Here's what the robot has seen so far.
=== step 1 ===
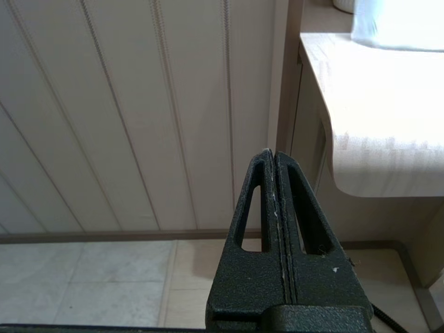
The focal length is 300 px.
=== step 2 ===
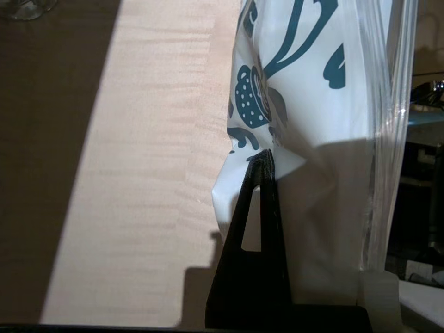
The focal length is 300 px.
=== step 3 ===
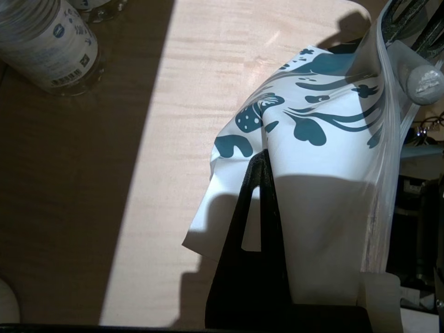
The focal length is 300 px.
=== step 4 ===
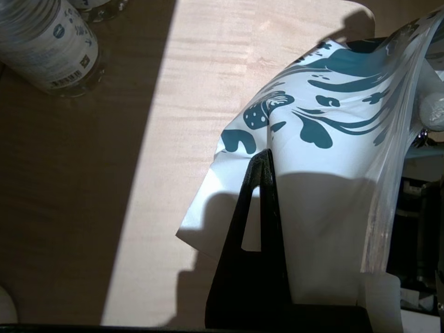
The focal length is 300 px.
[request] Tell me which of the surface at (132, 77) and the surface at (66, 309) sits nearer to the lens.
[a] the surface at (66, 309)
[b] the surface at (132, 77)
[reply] [a]
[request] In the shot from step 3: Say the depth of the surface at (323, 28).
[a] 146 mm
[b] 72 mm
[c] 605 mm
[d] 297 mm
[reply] [d]
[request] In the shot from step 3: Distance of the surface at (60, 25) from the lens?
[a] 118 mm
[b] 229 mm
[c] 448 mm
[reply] [b]
